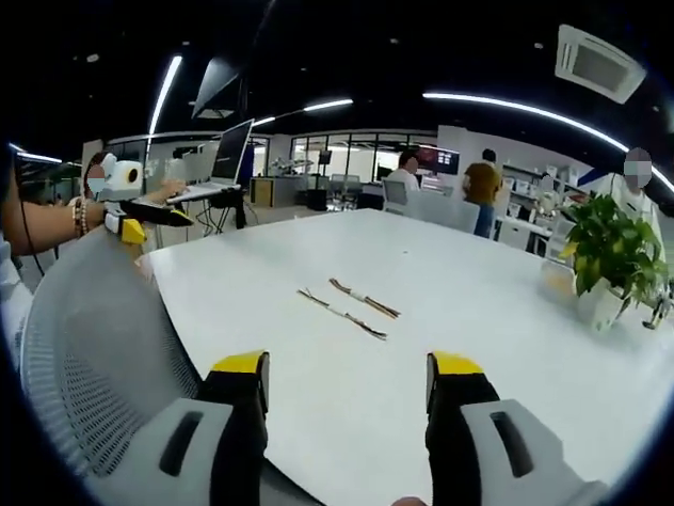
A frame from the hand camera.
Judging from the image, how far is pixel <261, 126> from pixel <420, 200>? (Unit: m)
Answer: 5.75 m.
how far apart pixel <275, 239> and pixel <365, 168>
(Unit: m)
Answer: 5.72 m.
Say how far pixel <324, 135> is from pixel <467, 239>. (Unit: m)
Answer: 5.85 m.
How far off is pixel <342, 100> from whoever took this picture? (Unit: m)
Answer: 4.13 m.
